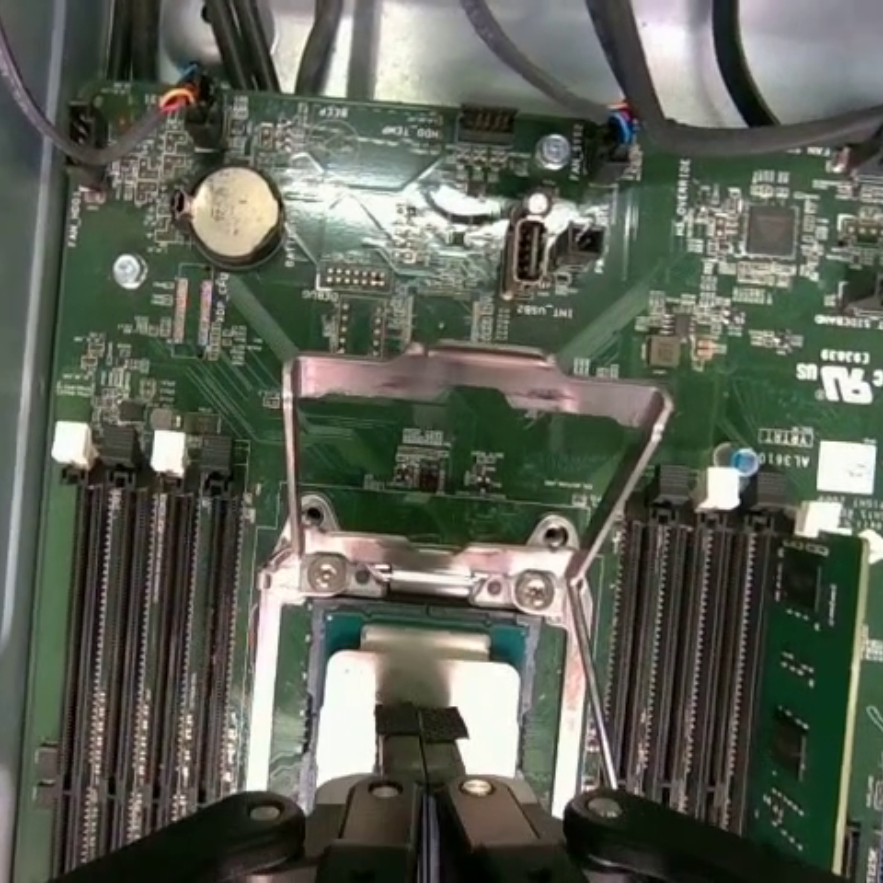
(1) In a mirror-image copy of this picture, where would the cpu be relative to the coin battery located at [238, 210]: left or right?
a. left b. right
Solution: a.
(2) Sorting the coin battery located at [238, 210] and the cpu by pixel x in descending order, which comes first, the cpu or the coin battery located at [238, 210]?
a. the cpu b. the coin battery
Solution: a.
